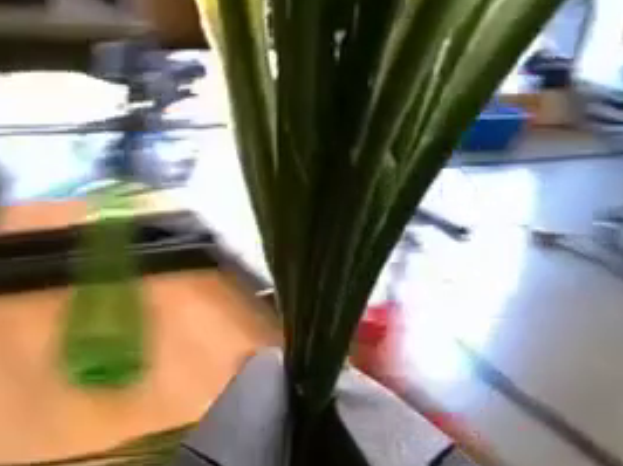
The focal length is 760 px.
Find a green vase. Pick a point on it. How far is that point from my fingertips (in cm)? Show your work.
Where the fingertips would meet: at (306, 382), depth: about 10.9 cm
Green vase: at (101, 326), depth: about 48.8 cm
Forward = object depth - fingertip depth = 48.8 - 10.9 = 37.9 cm
Right of the fingertips: about -9.4 cm
Down from the fingertips: about 2.9 cm
Total distance = sqrt(forward^2 + right^2 + down^2) = sqrt(37.9^2 + (-9.4)^2 + 2.9^2) = 39.2 cm
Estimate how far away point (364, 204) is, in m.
0.085
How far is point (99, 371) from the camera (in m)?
0.493
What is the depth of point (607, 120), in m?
4.610
